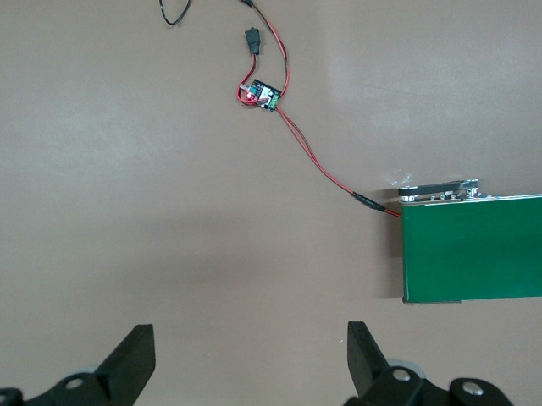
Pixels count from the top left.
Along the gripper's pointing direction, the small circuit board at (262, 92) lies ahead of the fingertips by 37.7 centimeters.
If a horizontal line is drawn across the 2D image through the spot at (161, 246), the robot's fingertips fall below it.
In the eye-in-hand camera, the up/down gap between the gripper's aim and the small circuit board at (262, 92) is 21.2 centimeters up.
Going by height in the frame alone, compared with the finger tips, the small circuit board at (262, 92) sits higher.
